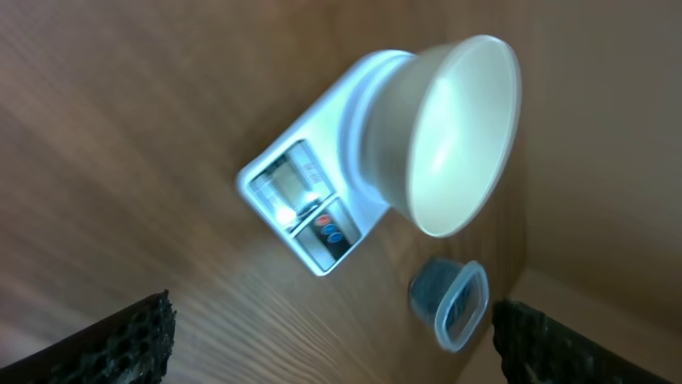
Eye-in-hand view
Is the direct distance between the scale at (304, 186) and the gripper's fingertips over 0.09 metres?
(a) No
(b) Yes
(b) Yes

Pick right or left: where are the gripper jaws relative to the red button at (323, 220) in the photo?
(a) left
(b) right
(b) right

